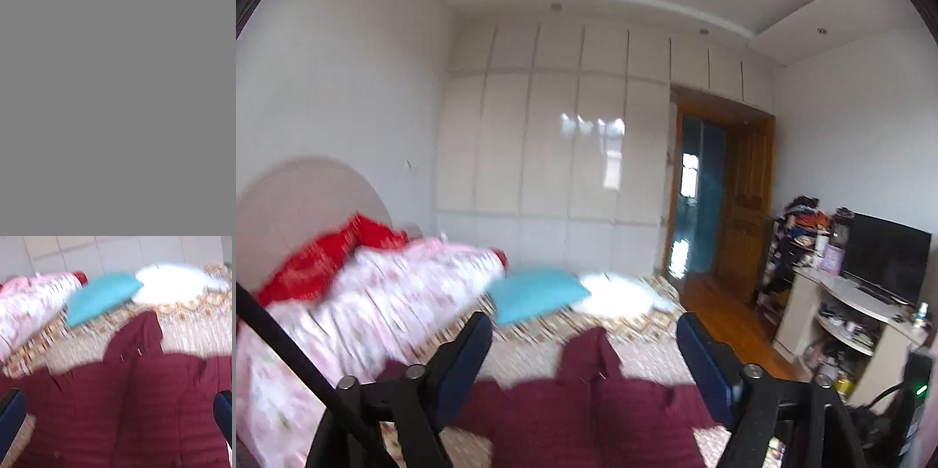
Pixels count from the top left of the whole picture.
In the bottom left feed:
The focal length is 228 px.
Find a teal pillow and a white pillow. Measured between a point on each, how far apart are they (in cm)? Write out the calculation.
Teal pillow: at (104, 296), depth ~ 111.4 cm
White pillow: at (175, 281), depth ~ 110.0 cm
Gap in the image plane ~ 36.6 cm
Depth gap = 111.4 - 110.0 = 1.4 cm
Straight-line distance = sqrt(gap in the image plane**2 + depth gap**2) = sqrt(36.6**2 + 1.4**2) = 36.6 cm
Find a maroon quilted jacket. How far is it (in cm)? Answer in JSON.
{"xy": [117, 425], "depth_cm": 46.7}
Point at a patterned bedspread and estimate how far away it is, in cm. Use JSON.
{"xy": [216, 322], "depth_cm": 81.8}
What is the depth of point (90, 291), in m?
1.139
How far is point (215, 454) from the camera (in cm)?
35.7
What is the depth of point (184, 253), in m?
2.218
